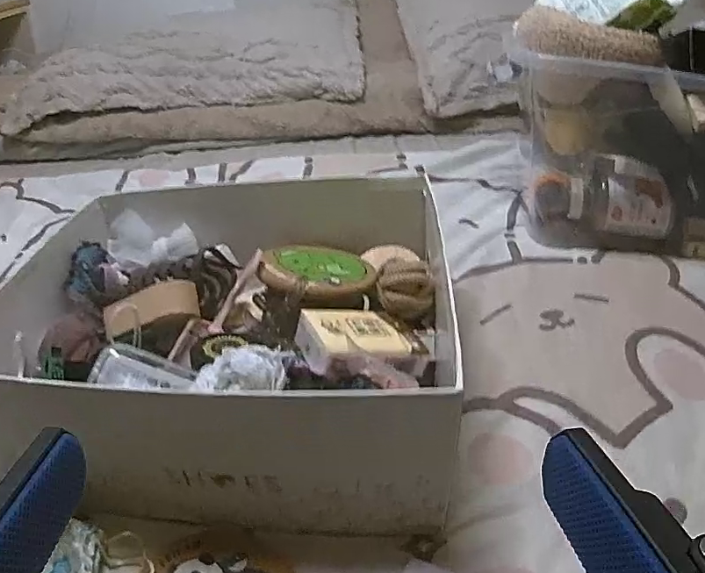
Quick one: depth of the white box seen at (225, 463)?
Options: 25.7 centimetres | 40.1 centimetres
25.7 centimetres
Quick one: depth of the spot at pixel (619, 60)?
Options: 20.3 centimetres | 87.3 centimetres | 42.1 centimetres
42.1 centimetres
Quick one: depth of the spot at pixel (612, 375)?
Options: 18.2 centimetres | 171.3 centimetres | 81.1 centimetres | 38.4 centimetres
38.4 centimetres
Quick one: depth of the spot at pixel (565, 73)?
Options: 29.5 centimetres | 43.1 centimetres | 20.2 centimetres | 62.8 centimetres
43.1 centimetres
Quick one: depth of the spot at pixel (581, 311)?
Options: 45.6 centimetres | 67.9 centimetres
45.6 centimetres
Quick one: depth of the spot at pixel (396, 106)?
Options: 51.1 centimetres | 85.9 centimetres
85.9 centimetres
Depth of the spot at pixel (78, 308) from the viewer?
Options: 41.0 centimetres | 63.1 centimetres
41.0 centimetres
Let me know the depth of the spot at pixel (511, 284).
Options: 49.9 centimetres | 70.9 centimetres
49.9 centimetres
